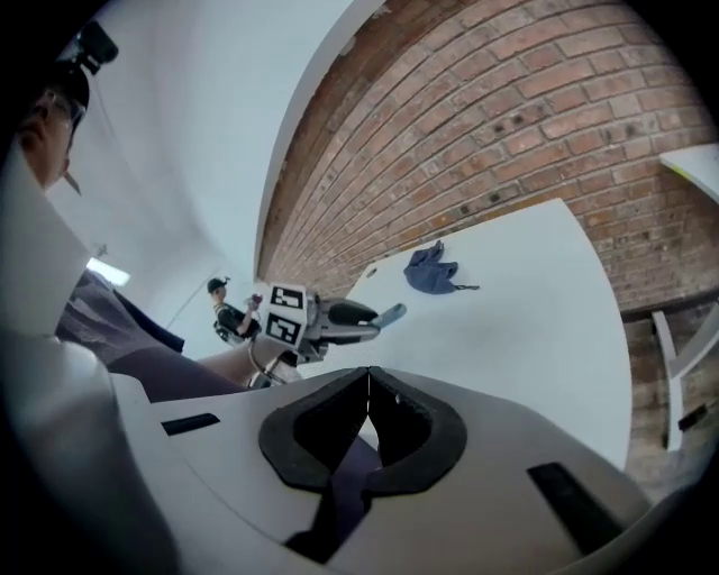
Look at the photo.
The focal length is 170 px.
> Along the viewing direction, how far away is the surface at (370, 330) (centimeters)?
27.9 centimeters
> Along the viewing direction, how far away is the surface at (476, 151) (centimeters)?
35.2 centimeters
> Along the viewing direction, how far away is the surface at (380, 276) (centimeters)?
66.0 centimeters
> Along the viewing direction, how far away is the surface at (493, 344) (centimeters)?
21.2 centimeters
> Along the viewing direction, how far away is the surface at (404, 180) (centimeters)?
52.9 centimeters
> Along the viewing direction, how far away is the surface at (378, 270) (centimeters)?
72.7 centimeters
